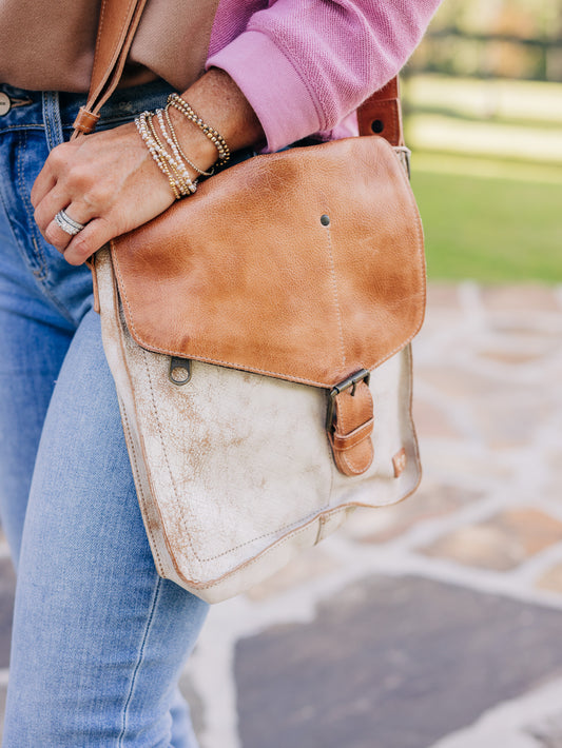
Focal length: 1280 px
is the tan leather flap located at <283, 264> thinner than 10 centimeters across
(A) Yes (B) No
(B)
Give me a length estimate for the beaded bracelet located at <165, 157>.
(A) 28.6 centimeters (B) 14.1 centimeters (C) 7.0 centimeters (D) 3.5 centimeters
(C)
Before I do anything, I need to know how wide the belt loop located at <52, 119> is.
1.4 centimeters.
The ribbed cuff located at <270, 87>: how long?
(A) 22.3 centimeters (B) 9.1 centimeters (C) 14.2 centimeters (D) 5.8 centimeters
(B)
